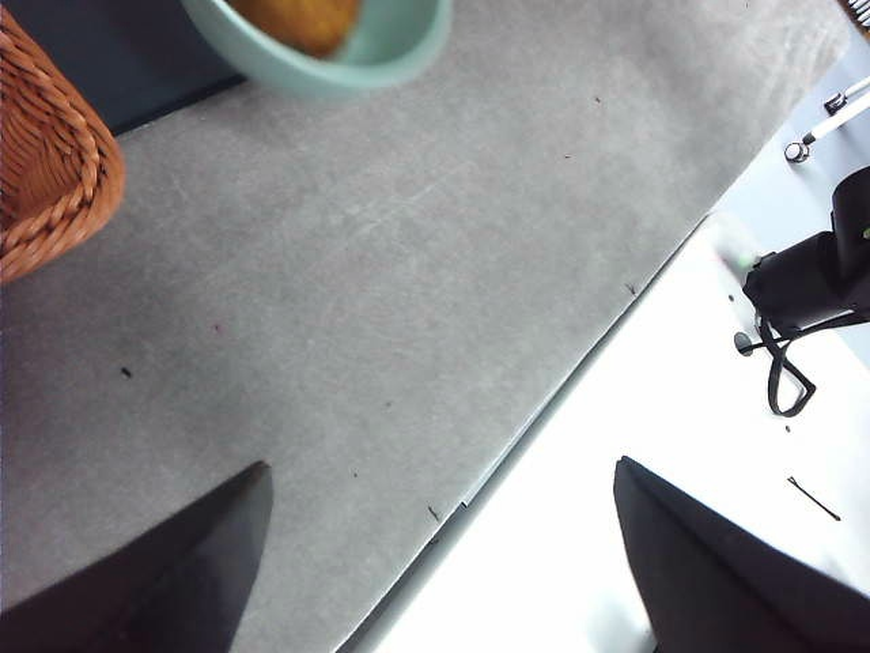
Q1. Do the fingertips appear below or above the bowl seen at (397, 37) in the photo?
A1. Below

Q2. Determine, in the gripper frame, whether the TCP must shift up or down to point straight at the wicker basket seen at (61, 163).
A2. Up

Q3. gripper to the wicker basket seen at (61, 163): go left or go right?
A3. Left

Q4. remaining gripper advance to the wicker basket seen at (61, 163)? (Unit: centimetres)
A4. About 13.8 cm

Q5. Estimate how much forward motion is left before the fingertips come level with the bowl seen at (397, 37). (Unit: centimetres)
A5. About 30.2 cm

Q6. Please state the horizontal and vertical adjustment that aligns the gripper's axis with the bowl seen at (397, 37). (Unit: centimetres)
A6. 3.0 cm to the left, then 10.4 cm up

